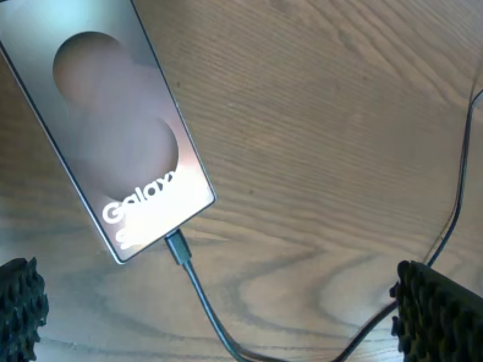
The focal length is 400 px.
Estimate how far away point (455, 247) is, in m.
0.504
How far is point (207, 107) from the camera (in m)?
0.279
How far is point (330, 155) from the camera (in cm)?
35.6
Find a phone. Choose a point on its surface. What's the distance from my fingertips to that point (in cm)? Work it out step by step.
Where the fingertips would meet: pixel (223, 283), depth ≈ 9.5 cm
Phone: pixel (65, 26), depth ≈ 21.6 cm
Ahead = object depth − fingertip depth = 21.6 − 9.5 = 12.1 cm
Right of the fingertips ≈ -8.8 cm
Down from the fingertips ≈ -9.7 cm
Straight-line distance = √(ahead² + right² + down²) = √(12.1² + (-8.8)² + (-9.7)²) = 17.8 cm
